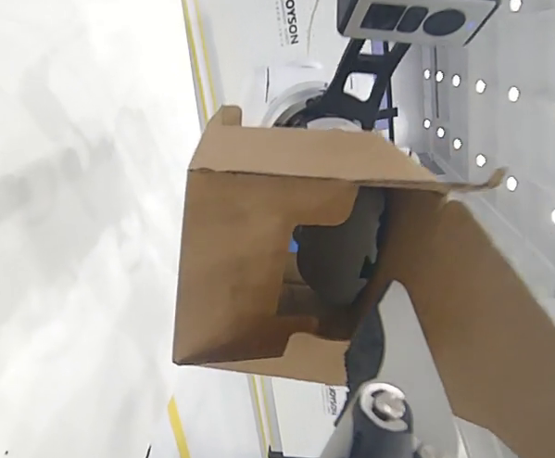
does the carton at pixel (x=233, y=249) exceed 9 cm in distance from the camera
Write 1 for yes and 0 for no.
1

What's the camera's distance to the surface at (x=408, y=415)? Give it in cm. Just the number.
9.1

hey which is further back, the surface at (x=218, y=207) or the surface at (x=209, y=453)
surface at (x=209, y=453)

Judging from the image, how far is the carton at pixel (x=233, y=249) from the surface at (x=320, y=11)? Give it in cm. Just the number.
300.1

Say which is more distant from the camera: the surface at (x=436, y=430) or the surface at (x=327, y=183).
surface at (x=327, y=183)

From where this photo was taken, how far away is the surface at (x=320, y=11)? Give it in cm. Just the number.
285.4

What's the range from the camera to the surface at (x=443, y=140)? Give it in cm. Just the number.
698.0

